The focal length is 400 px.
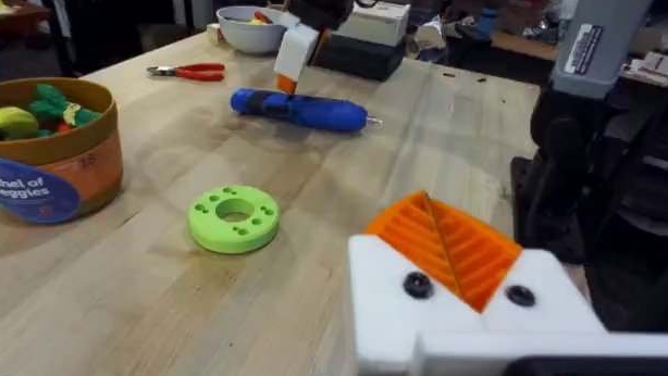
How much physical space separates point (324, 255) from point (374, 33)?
0.563 meters

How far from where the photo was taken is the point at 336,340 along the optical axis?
31.3 cm

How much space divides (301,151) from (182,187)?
0.166 m

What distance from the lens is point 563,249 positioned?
419 millimetres

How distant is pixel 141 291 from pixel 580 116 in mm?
438

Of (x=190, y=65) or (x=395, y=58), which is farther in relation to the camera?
(x=395, y=58)

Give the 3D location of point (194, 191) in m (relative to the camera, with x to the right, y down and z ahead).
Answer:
(-0.157, 0.004, 0.444)

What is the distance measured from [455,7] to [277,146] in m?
1.615

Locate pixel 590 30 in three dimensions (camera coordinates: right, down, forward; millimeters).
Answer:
(235, -144, 366)

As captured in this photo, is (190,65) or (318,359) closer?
(318,359)

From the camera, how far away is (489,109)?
743 mm

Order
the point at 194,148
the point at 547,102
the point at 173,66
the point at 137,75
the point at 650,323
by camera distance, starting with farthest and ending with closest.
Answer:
the point at 173,66 → the point at 137,75 → the point at 194,148 → the point at 547,102 → the point at 650,323

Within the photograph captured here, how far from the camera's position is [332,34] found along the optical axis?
0.819 metres

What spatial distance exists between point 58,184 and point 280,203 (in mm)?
209

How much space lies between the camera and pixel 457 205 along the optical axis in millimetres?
479

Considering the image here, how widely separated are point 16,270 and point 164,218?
12.5cm

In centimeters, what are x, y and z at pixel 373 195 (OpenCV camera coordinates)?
(4.8, 0.9, 47.8)

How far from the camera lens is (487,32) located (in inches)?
65.95

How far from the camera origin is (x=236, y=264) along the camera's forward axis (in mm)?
365

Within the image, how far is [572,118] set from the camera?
39.1cm

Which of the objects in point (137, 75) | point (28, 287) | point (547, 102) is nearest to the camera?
point (28, 287)

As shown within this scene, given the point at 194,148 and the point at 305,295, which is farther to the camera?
the point at 194,148

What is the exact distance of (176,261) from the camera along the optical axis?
14.14 inches
